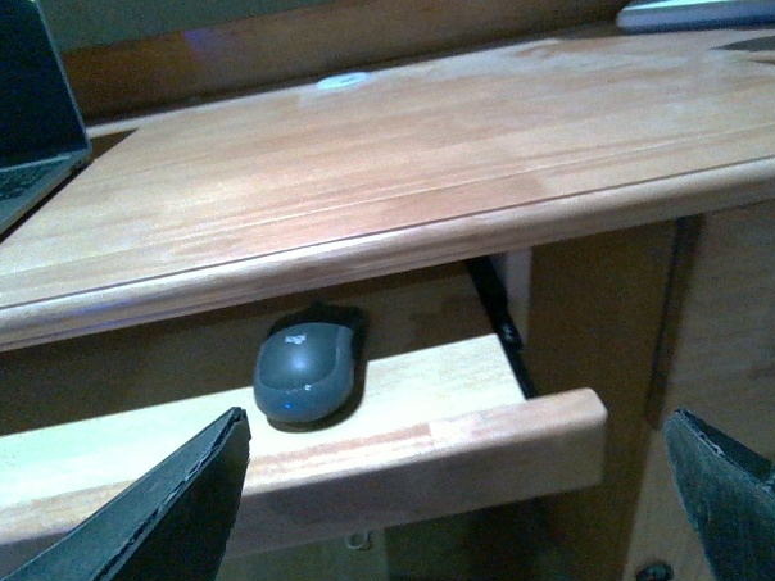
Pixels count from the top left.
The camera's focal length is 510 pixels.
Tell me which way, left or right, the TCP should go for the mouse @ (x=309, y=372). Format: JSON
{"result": "left"}
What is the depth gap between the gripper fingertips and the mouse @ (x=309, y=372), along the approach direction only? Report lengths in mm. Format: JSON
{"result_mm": 135}
